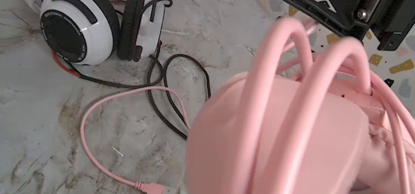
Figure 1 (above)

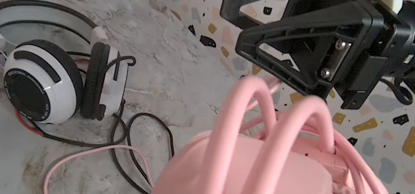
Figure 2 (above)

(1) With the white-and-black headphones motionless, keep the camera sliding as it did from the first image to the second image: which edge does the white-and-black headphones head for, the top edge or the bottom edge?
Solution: the bottom edge
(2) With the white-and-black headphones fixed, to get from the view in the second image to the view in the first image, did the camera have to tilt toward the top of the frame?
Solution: no
